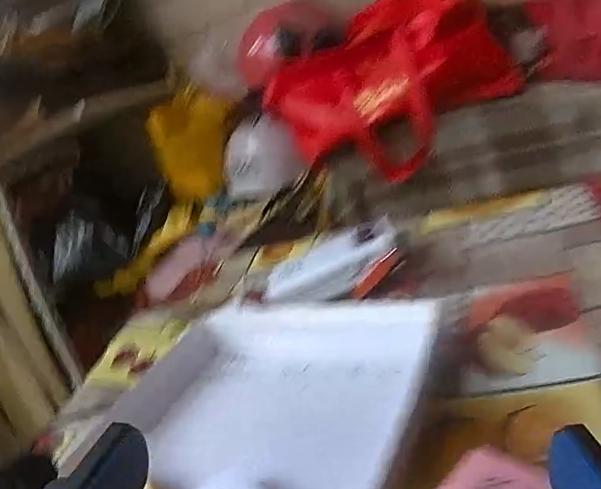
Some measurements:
Between the tray @ (322,377) and the spot at pixel (202,20), what's the distance? Answer: 103.8 centimeters or so.
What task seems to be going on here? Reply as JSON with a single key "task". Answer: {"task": "handling or working with an open white box on a patterned surface"}
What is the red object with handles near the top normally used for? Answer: Carrying things
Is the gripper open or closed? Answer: Open
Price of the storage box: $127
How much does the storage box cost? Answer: The storage box costs $127.
Which object lies further away from the lens, the spot at pixel (535,310) or the spot at pixel (450,141)? Answer: The spot at pixel (450,141), I'd say.
